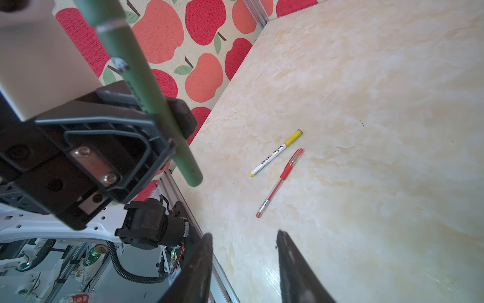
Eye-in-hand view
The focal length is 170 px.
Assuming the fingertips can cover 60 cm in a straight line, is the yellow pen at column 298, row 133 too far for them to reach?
No.
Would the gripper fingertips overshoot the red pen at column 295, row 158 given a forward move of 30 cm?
Yes.
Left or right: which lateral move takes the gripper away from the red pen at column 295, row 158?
Left.
